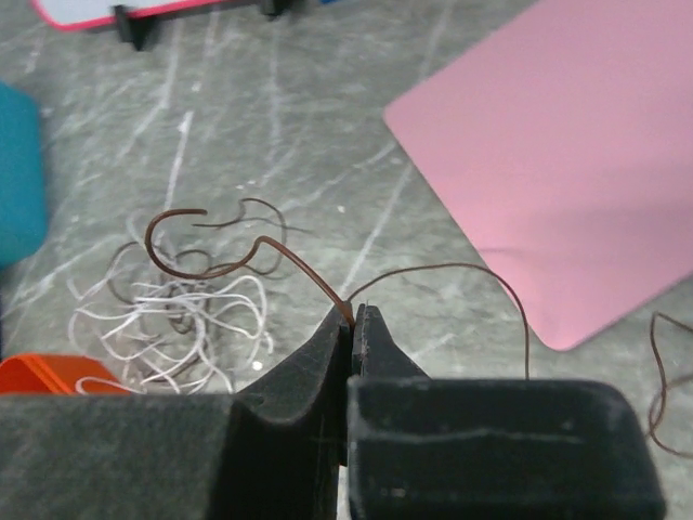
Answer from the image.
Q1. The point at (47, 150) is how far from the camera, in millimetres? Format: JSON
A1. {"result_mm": 484}

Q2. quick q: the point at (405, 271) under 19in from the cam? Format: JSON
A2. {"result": true}

